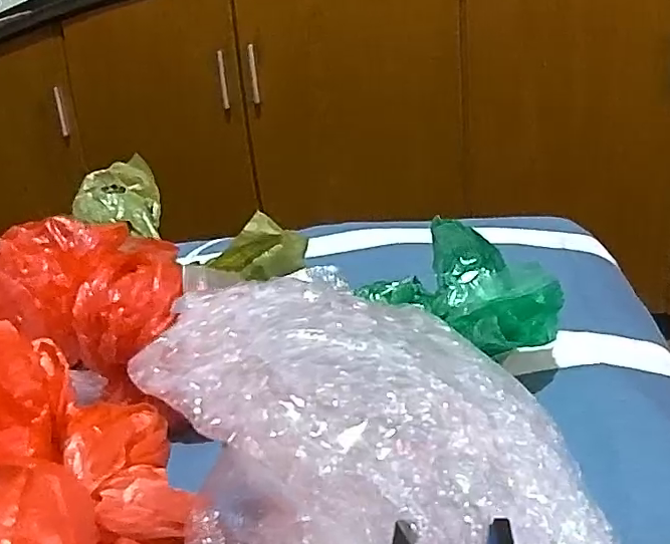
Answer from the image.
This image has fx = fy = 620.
- camera range to pixel (315, 501): 12 centimeters
- pixel (295, 39) depth value: 99 centimeters
- measured distance pixel (599, 7) to pixel (99, 204): 81 centimeters
- pixel (81, 434) depth from viewpoint: 15 centimeters
- measured depth of pixel (99, 204): 37 centimeters
- farther from viewpoint pixel (599, 7) vs pixel (191, 120): pixel (191, 120)
- pixel (608, 453) range from camera: 21 centimeters
